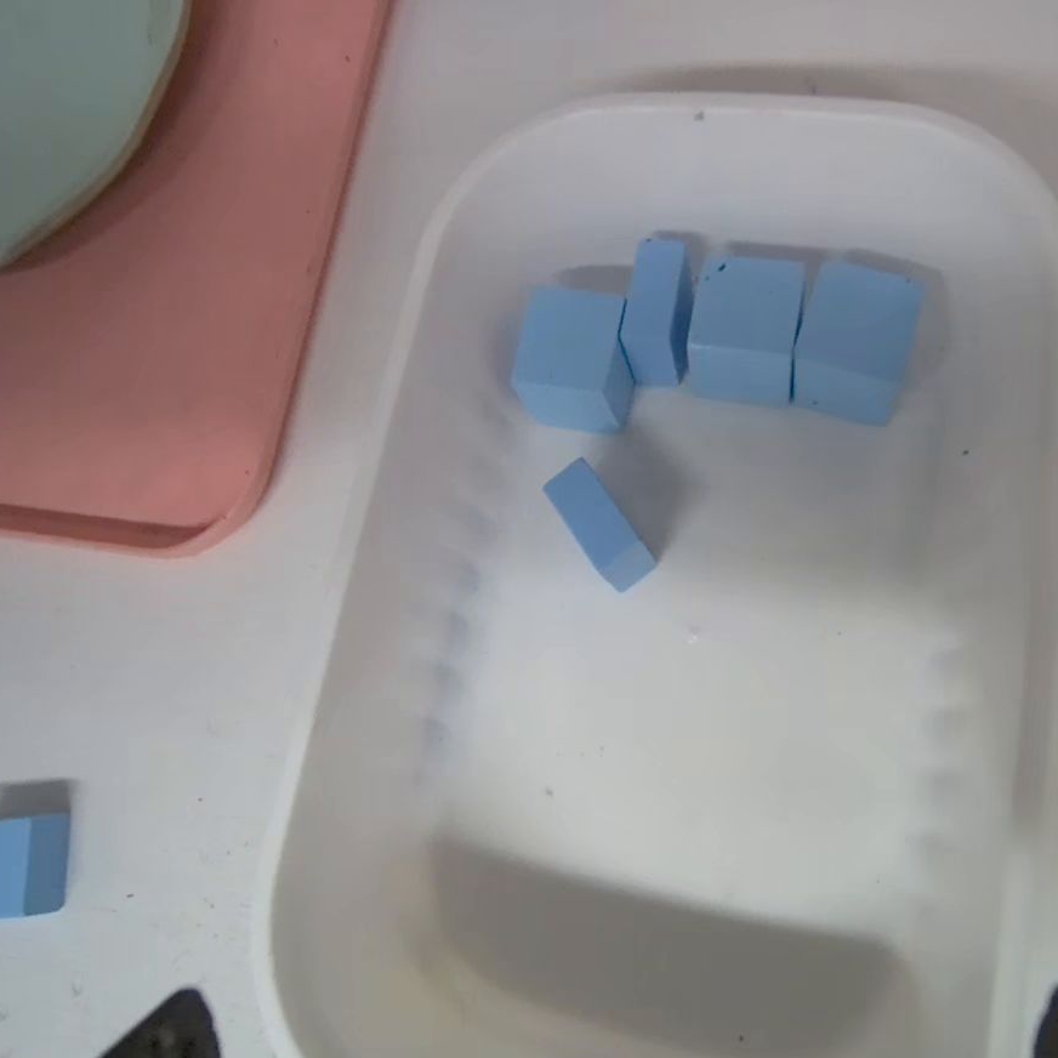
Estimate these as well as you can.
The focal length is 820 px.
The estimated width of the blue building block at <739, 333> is 3cm.
